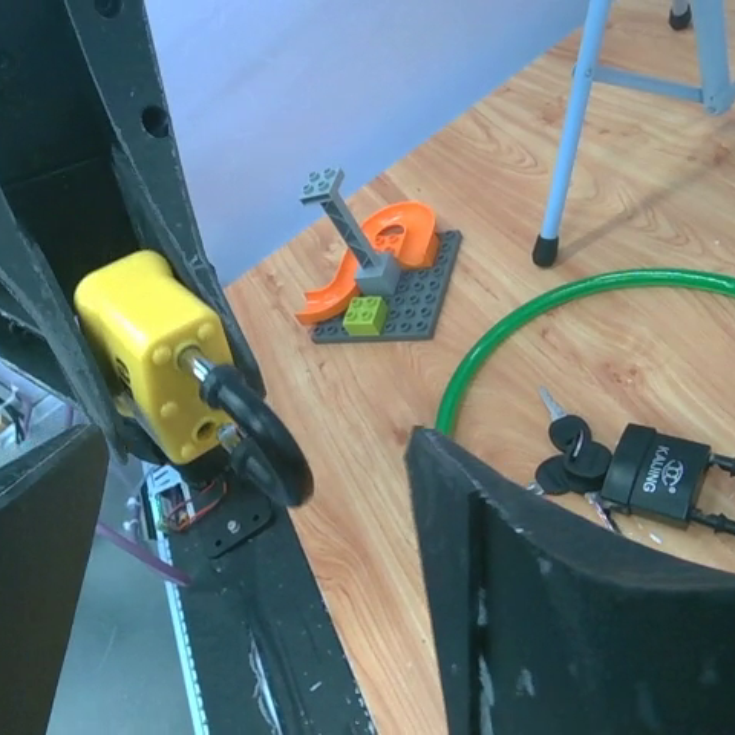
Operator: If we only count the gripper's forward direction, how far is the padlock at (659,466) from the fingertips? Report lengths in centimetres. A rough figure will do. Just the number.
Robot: 12
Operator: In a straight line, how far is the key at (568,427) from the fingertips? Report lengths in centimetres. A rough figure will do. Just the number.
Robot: 38
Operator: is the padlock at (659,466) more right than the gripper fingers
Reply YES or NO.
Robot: YES
